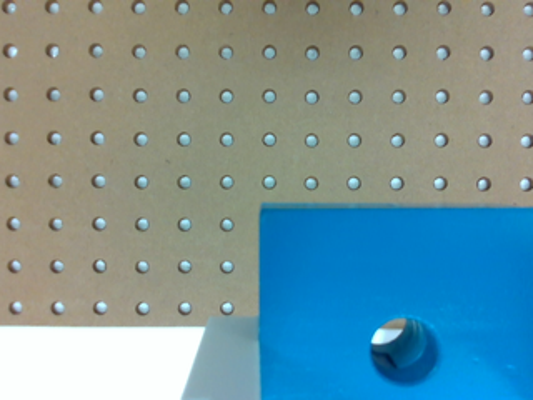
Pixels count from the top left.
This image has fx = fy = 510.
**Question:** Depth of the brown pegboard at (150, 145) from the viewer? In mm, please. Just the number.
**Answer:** 302

